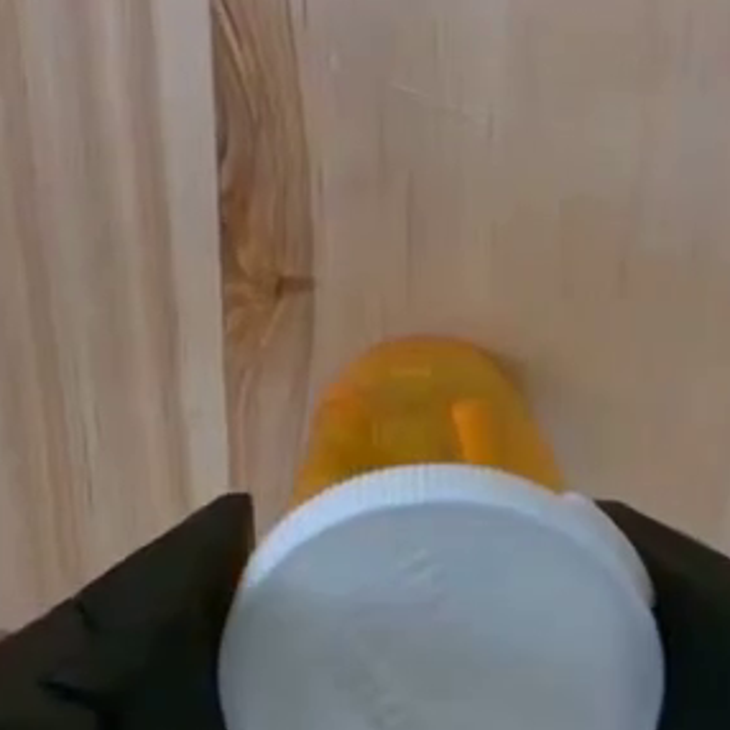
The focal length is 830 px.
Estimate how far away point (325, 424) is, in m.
0.132
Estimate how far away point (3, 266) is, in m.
0.140
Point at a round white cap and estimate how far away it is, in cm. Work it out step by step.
Position in the image: (442, 649)
Edge pixels: (223, 657), (659, 657)
Apparent size = 659 - 223 = 436 px
True size ≈ 4.4 cm
Distance from the camera = focal length × true size / apparent size = 830 × 4.4 / 436 = 8.4 cm
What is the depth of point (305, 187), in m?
0.133
